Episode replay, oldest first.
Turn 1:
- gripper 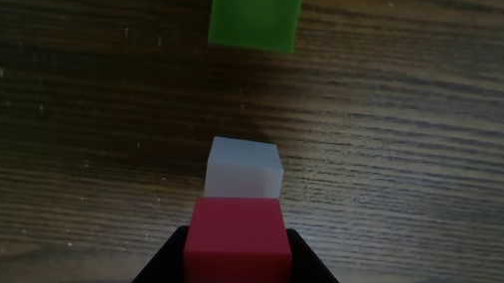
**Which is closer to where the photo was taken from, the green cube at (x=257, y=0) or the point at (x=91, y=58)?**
the green cube at (x=257, y=0)

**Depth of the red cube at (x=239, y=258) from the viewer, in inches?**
3.1 in

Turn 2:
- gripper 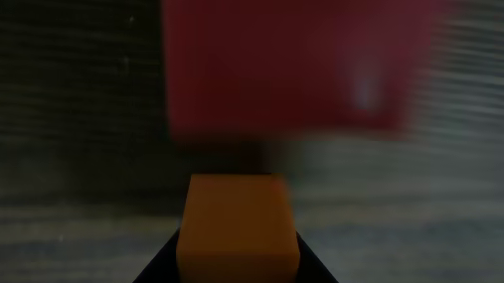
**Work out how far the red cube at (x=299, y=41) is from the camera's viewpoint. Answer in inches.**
3.0 in

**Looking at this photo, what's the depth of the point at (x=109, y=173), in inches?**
3.8 in

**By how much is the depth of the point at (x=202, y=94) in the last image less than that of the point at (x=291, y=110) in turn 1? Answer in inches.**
1.8 in

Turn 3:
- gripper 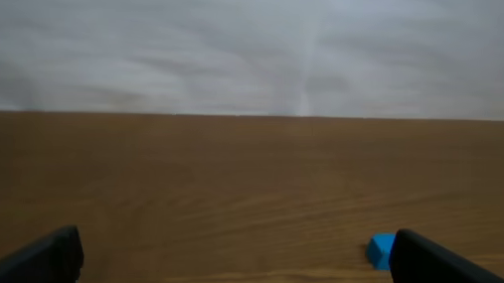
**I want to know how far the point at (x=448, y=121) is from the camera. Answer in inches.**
31.2 in

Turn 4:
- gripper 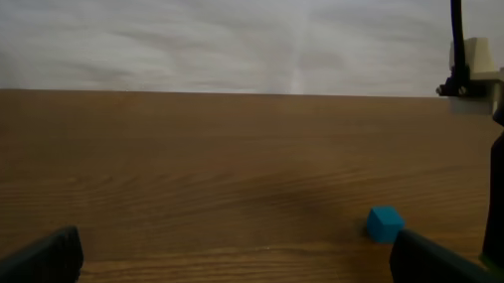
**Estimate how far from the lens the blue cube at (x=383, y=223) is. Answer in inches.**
13.5 in

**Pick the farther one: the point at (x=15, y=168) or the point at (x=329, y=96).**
the point at (x=329, y=96)

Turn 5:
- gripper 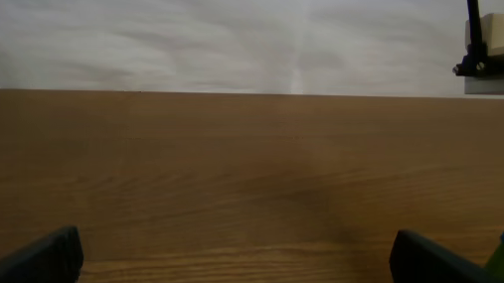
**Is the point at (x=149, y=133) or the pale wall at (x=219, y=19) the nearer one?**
the point at (x=149, y=133)

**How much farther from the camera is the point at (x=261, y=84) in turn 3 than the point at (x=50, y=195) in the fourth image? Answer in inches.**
12.2 in

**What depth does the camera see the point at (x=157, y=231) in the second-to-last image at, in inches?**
12.7 in

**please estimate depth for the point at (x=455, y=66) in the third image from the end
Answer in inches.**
28.3 in

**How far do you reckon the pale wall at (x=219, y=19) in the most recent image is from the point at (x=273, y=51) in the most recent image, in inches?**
4.9 in

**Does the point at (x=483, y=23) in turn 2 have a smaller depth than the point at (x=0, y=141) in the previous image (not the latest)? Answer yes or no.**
yes

